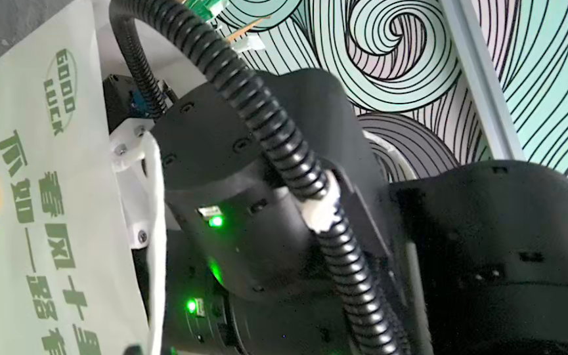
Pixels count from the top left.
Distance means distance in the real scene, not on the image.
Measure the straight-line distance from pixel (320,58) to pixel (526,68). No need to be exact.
About 25 cm, straight-line.
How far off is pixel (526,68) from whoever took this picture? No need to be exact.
The depth is 66 cm.
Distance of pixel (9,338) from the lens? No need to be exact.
Its depth is about 19 cm.
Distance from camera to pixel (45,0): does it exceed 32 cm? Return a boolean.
true
